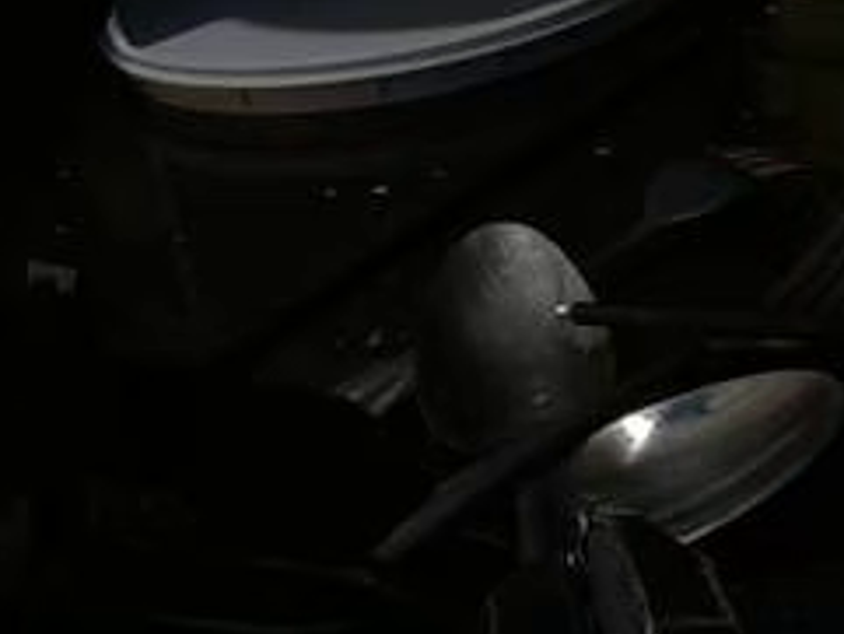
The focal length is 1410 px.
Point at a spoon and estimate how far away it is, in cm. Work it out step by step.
Pixel: (705, 446)
Edges: (682, 394), (748, 514)
Size in pixels = √((748 − 682)² + (514 − 394)²) = 137 px
Actual size ≈ 2.4 cm
Depth = focal length × actual size / size in pixels = 1410 × 2.4 / 137 = 24.7 cm
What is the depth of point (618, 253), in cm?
34.0
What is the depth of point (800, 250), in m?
0.33
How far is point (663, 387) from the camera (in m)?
0.28
